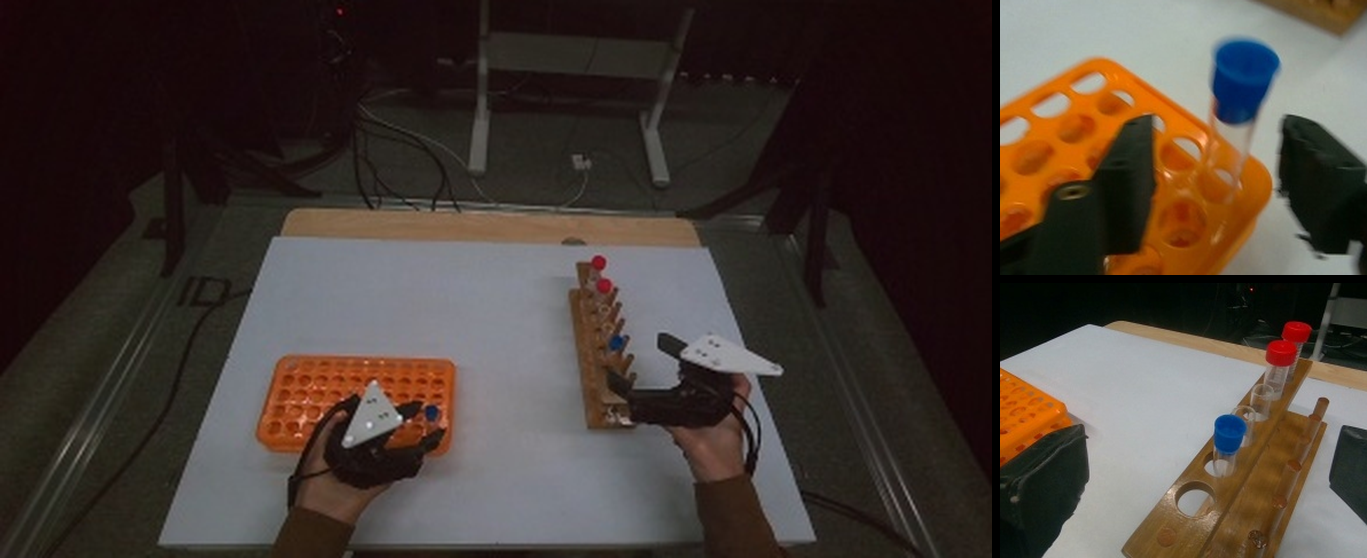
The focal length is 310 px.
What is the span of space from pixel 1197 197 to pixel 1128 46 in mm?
180

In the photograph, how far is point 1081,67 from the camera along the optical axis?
0.170 m

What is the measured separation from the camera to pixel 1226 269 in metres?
0.152

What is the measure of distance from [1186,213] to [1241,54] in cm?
6.9

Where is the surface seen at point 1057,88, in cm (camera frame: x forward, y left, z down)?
(16.1, 6.6, -2.6)

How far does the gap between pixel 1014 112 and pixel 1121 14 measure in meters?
0.176

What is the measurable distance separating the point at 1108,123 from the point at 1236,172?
6.9cm

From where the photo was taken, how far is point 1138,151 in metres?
0.081

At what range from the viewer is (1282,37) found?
26.8cm

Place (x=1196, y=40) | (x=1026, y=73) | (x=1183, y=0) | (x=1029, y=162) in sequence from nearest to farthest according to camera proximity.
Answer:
(x=1029, y=162)
(x=1026, y=73)
(x=1196, y=40)
(x=1183, y=0)

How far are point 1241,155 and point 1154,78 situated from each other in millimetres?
152

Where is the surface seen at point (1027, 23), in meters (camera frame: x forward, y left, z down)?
(0.282, 0.143, -0.105)

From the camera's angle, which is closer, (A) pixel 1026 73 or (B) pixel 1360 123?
(B) pixel 1360 123

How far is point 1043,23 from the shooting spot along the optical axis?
282mm

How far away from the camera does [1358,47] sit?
26.0 centimetres

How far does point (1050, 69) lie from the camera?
243 mm

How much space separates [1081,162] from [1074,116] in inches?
1.09

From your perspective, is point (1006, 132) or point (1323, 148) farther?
point (1006, 132)

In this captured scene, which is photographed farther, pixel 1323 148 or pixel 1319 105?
pixel 1319 105

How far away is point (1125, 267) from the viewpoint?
0.108m

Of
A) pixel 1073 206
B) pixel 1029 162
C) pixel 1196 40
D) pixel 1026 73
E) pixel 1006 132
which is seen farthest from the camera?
pixel 1196 40

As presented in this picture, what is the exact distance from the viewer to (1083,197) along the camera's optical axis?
0.224 ft

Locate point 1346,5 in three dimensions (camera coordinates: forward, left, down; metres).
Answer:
(0.264, -0.144, -0.117)
